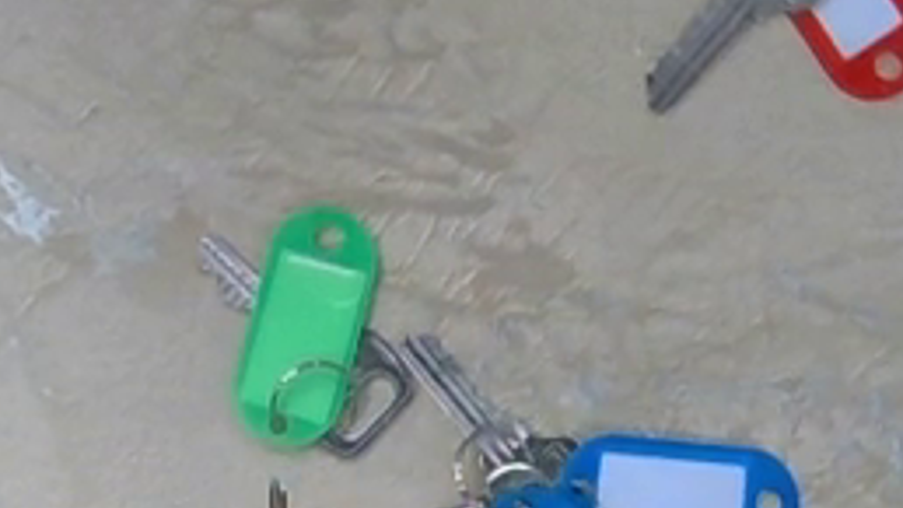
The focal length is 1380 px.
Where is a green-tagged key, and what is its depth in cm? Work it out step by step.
Pixel: (323, 264)
Opposite edges: (279, 442), (335, 207)
Size in the image = √((335 − 279)² + (442 − 207)²) = 242 px
True size ≈ 4.9 cm
Distance from the camera = focal length × true size / size in the image = 1380 × 4.9 / 242 = 27.9 cm
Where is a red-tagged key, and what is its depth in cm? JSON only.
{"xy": [869, 33], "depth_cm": 27.9}
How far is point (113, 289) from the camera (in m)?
0.28
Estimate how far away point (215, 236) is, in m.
0.28
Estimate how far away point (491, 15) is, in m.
0.28
